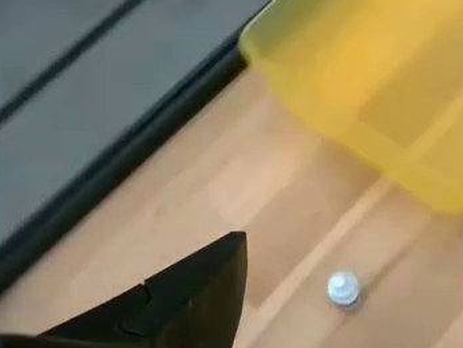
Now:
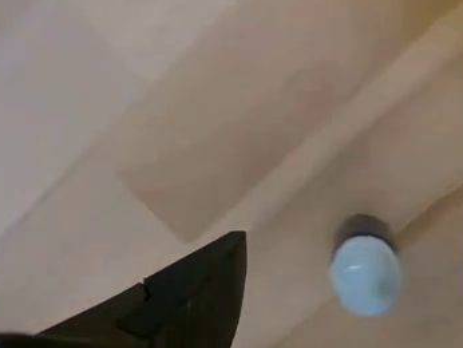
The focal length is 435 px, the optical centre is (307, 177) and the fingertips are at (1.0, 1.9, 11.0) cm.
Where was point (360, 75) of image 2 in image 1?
[337, 214]
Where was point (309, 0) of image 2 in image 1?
[311, 187]
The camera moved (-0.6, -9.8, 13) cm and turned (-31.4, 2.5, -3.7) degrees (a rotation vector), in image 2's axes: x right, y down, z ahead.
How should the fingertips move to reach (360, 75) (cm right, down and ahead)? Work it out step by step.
In image 1: (337, 214)
Lens distortion: small
Without the rotation = (337, 214) rotated by (31.4, -2.5, 3.7) degrees = (326, -38)
Parallax in y = -38 − 75 = -113 px
Pixels from centre = -38 − 177 = -215 px
Depth = (focal length × move down − pixels from centre × move ahead) ÷ parallax = (435 × (-9.8) − (-215) × 13) ÷ (-113) = (-4263 − (-2795)) ÷ (-113) = -1468 ÷ (-113) = 13.0 cm
Right of the camera = (x − centre x) × depth ÷ focal length = (360 − 307) × 13.0 ÷ 435 = 1.6 cm
Down from the camera = (y − centre y) × depth ÷ focal length = (75 − 177) × 13.0 ÷ 435 = -3.0 cm
From the fingertips = (right, down, depth) − fingertips = (1.6, -3.0, 13.0) − (1.0, 1.9, 11.0) = (0.6, -4.9, 2.0) cm
Between the fingers? no
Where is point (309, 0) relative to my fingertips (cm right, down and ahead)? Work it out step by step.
In image 1: (311, 187)
Lens distortion: small
Without the rotation = (311, 187) rotated by (31.4, -2.5, 3.7) degrees = (299, -75)
Parallax in y = -75 − 0 = -75 px
Pixels from centre = -75 − 177 = -252 px
Depth = (focal length × move down − pixels from centre × move ahead) ÷ parallax = (435 × (-9.8) − (-252) × 13) ÷ (-75) = (-4263 − (-3276)) ÷ (-75) = -987 ÷ (-75) = 13.2 cm
Right of the camera = (x − centre x) × depth ÷ focal length = (309 − 307) × 13.2 ÷ 435 = 0.1 cm
Down from the camera = (y − centre y) × depth ÷ focal length = (0 − 177) × 13.2 ÷ 435 = -5.4 cm
From the fingertips = (right, down, depth) − fingertips = (0.1, -5.4, 13.2) − (1.0, 1.9, 11.0) = (-0.9, -7.3, 2.2) cm
Between the fingers? no
